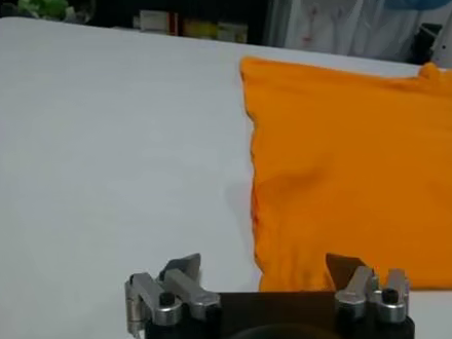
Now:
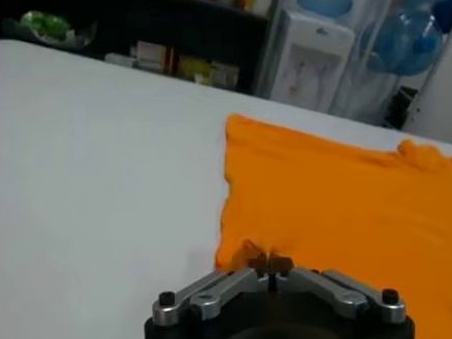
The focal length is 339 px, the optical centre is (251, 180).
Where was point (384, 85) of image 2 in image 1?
[404, 25]
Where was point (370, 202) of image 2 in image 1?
[415, 142]
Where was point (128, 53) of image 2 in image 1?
[132, 25]
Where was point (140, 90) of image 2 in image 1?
[149, 53]
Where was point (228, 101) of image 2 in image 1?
[244, 53]
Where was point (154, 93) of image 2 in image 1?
[165, 54]
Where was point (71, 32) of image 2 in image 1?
[70, 8]
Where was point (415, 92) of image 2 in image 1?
[439, 28]
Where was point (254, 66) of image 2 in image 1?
[262, 21]
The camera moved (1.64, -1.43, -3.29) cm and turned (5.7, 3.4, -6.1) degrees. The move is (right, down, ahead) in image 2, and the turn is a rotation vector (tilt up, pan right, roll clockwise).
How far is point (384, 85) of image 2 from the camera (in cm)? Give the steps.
In image 1: (404, 25)
Lens distortion: small
Corrected for the turn = (404, 25) rotated by (-5.7, -3.4, 6.1) degrees = (388, 82)
Disparity in x = 388 − 384 = 4 px, too small to triangulate
Estimated depth ≈ 194.6 cm
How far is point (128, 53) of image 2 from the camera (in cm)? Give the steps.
In image 1: (132, 25)
Lens distortion: small
Corrected for the turn = (132, 25) rotated by (-5.7, -3.4, 6.1) degrees = (130, 49)
Disparity in y = 49 − 53 = -4 px, too small to triangulate
Estimated depth ≈ 177.0 cm
